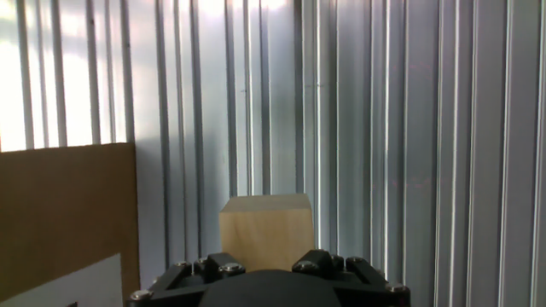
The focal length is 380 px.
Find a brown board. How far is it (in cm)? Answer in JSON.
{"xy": [69, 226], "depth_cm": 38.1}
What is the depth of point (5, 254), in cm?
32.1
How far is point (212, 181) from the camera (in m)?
0.461
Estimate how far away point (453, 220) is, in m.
0.460
